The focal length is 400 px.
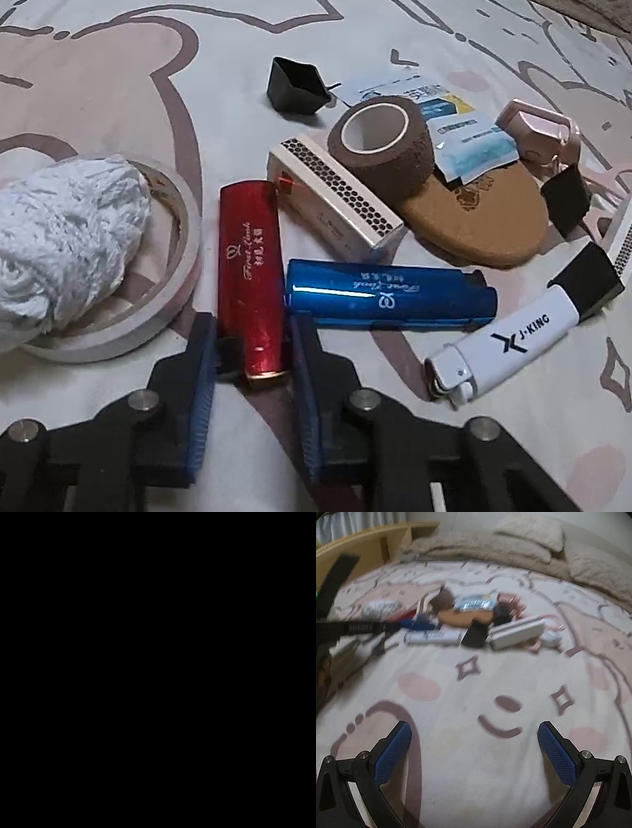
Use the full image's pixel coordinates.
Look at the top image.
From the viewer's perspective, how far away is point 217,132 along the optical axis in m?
0.179

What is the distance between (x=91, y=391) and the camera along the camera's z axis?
10.0 centimetres

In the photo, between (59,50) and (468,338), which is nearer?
(468,338)

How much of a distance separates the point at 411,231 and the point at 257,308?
7.7 centimetres

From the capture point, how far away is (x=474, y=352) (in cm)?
12.7

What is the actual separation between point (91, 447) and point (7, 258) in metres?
0.051

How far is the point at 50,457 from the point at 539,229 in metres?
0.203

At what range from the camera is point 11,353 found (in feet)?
0.319

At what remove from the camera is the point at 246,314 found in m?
0.121

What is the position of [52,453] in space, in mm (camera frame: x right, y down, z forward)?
(-49, 41, 58)

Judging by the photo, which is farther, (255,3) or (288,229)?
(255,3)

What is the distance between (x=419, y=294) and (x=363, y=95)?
0.129m

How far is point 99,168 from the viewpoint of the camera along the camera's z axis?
112mm

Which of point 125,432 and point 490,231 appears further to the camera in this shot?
point 490,231

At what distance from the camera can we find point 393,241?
143 millimetres

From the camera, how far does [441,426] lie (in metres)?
0.077

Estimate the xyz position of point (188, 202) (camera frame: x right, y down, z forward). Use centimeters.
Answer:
(-4.5, -1.9, 13.2)
